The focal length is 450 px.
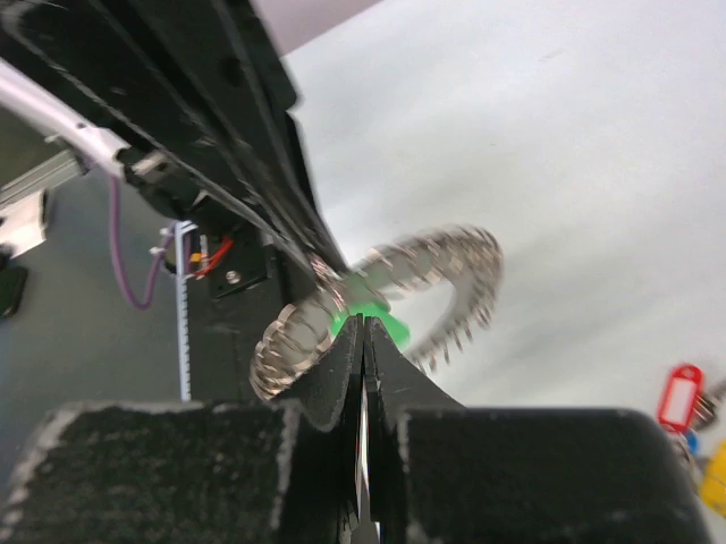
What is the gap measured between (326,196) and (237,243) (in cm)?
11.4

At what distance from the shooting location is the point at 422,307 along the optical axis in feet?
1.30

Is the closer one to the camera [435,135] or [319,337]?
[319,337]

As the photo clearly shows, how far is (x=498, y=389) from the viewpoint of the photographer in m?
0.34

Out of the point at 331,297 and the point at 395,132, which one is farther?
the point at 395,132

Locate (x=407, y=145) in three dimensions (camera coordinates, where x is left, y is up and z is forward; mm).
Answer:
(-43, 140, 480)

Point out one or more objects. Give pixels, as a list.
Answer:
- green tag (390,329)
- blurred ring (454,255)

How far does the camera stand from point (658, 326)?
32.1cm

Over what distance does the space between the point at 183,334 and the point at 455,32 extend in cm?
47.2

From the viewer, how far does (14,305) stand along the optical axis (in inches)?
24.15

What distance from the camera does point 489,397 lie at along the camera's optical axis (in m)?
0.34

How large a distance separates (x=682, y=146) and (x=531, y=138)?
12.3cm

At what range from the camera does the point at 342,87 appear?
56.0 cm

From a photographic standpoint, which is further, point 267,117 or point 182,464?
point 267,117

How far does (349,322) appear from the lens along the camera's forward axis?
0.14 meters

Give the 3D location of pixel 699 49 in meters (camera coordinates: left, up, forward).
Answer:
(-0.302, 0.206, 0.400)

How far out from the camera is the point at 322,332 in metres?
0.19

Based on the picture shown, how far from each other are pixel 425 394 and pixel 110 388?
518 millimetres
